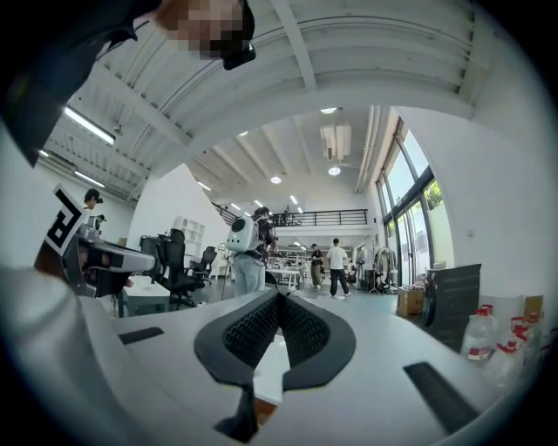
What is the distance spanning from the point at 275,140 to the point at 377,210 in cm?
496.4

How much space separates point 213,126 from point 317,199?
5.761m

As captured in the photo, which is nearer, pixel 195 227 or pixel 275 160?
pixel 195 227

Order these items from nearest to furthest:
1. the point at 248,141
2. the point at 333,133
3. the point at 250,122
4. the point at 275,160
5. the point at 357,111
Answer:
1. the point at 250,122
2. the point at 357,111
3. the point at 333,133
4. the point at 248,141
5. the point at 275,160

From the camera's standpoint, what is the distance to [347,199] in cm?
593.7

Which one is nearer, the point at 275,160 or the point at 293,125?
the point at 293,125

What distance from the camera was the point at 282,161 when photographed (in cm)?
596.7

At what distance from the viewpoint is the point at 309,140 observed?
14.934 ft

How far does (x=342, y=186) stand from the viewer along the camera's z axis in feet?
19.971

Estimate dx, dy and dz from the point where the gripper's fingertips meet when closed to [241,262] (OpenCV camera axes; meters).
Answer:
(-0.391, 0.343, 1.212)

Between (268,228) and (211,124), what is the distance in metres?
1.574

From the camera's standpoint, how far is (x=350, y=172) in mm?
5414

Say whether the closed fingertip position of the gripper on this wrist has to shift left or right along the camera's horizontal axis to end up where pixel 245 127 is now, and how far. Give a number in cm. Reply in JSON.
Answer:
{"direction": "left", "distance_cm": 37.4}

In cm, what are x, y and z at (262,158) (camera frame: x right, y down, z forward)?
(-85.1, -324.6, 607.8)

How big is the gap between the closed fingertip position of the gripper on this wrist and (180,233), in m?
1.817

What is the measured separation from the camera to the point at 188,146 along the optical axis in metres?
1.513

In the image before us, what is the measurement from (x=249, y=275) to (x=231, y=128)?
163.7 centimetres

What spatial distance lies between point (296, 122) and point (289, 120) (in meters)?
0.337

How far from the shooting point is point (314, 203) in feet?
21.071

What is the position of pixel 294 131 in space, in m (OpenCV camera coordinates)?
(0.541, -3.562, 4.436)

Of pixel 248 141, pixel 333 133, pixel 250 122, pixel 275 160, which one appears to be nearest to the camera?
pixel 250 122

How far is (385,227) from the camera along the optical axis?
163.65 inches

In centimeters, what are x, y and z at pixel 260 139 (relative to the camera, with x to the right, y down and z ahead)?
(-84.7, -362.6, 502.7)

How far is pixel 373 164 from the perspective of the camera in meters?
4.025

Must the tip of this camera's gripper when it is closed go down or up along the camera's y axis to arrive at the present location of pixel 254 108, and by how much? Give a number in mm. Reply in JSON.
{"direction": "up", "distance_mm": 1248}

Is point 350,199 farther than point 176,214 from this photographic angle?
Yes

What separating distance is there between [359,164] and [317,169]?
1939 millimetres
